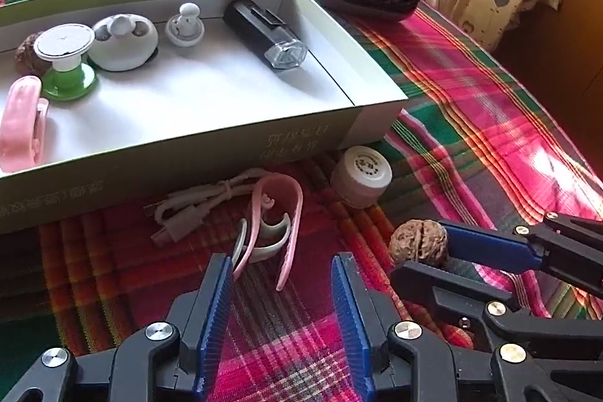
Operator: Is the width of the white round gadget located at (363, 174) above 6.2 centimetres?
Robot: No
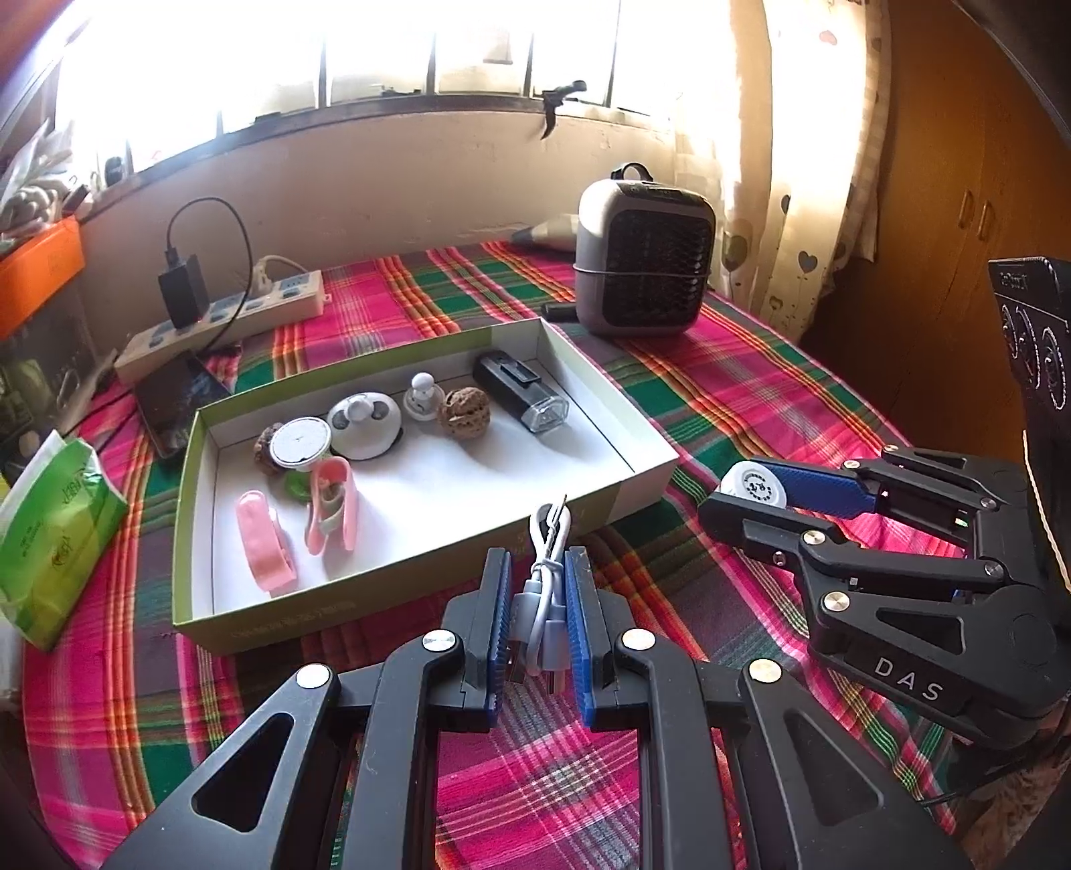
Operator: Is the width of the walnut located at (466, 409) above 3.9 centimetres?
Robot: No
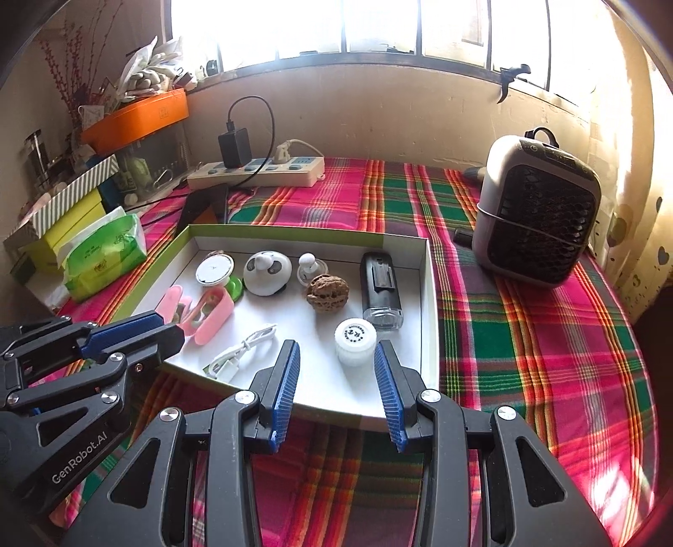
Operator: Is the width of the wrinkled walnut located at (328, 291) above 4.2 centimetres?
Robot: No
